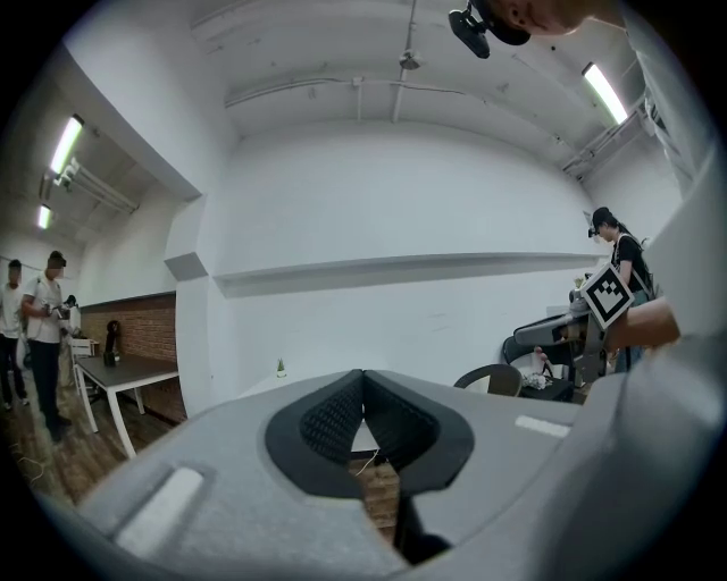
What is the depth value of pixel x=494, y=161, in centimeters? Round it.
Approximately 143 centimeters.
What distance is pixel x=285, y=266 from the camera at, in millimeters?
1107 millimeters, roughly.
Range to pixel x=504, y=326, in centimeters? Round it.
125 centimeters from the camera.
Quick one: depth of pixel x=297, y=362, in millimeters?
About 1146 millimeters.
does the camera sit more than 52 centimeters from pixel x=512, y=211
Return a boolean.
true
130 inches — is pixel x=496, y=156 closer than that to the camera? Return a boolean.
true
